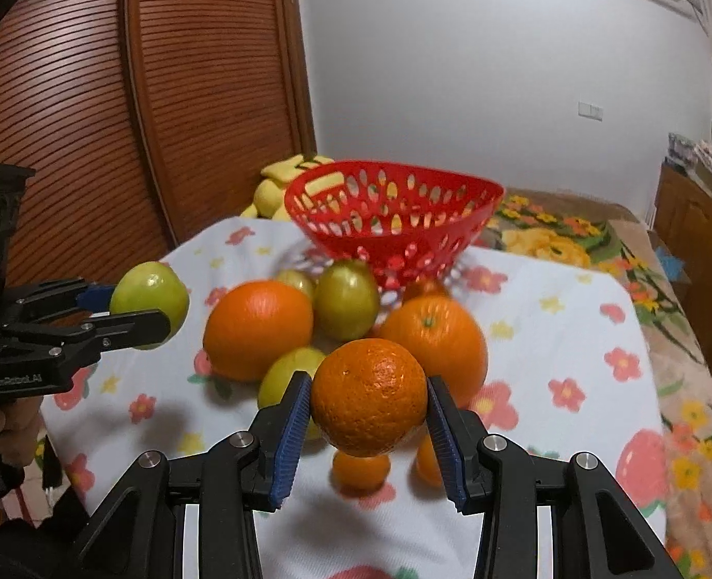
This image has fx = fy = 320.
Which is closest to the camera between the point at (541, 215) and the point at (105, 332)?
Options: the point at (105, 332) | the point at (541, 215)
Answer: the point at (105, 332)
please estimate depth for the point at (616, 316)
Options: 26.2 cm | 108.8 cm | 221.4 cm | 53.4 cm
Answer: 26.2 cm
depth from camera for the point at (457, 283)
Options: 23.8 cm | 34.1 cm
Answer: 34.1 cm
